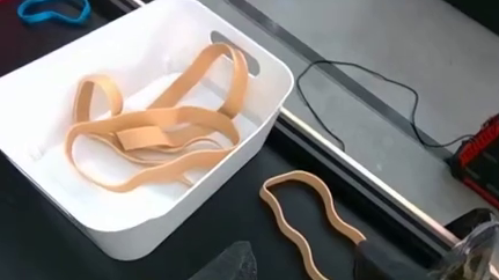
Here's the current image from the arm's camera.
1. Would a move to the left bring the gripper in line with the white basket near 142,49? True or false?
true
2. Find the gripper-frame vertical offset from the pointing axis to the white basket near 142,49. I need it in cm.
up 6.2 cm
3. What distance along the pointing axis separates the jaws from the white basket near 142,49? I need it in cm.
approx. 24.1 cm
